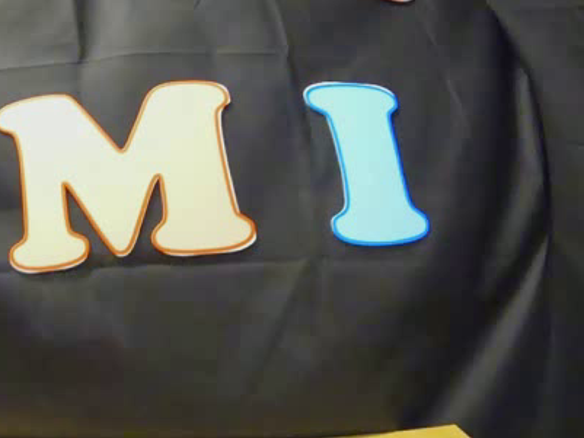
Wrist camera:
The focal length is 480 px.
> whats closer to the camera the point at x=423, y=425 or the point at x=156, y=290
The point at x=156, y=290
> Tell me how far it is between the point at x=313, y=137 and the point at x=446, y=397. I need it in cm.
56.5 cm
> Is it more than 40 cm from the camera to the point at x=96, y=357? (Y/N)
Y
> Find the distance between the point at x=423, y=425 and the point at x=156, y=290. I need it in cm.
57.0 cm
> How far is the point at x=479, y=335 from me, looking through this camera? I need it in cm.
84.9 cm
> Hey, which is nearer the camera, the point at x=446, y=397 or the point at x=147, y=287?
The point at x=147, y=287
> Give me the direct distance from the point at x=479, y=335 to the point at x=96, y=357. I need it in cm.
70.5 cm
